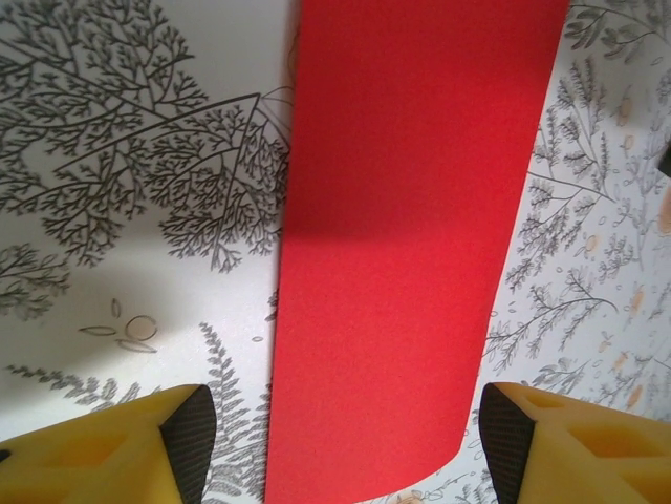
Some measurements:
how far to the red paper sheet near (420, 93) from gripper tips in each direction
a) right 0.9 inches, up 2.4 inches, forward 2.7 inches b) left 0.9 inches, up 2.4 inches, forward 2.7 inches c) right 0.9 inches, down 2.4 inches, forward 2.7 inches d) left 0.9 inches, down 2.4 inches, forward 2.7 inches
a
